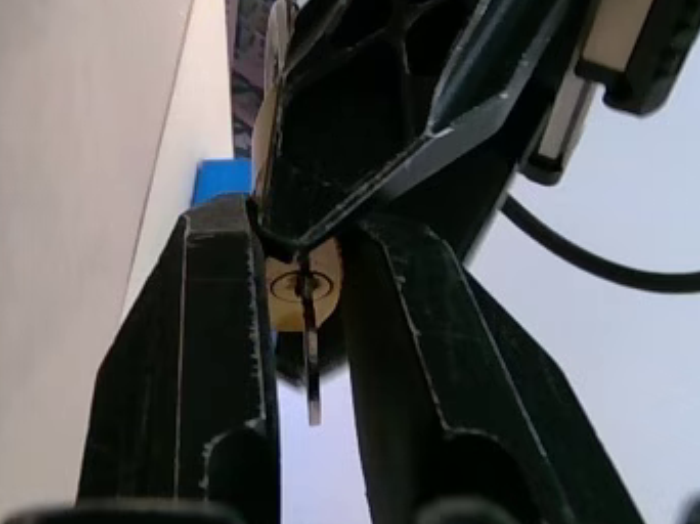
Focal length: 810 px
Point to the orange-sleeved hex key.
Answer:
Orange-sleeved hex key not visible.
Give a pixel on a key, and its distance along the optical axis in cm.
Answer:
<312, 363>, 9.7 cm
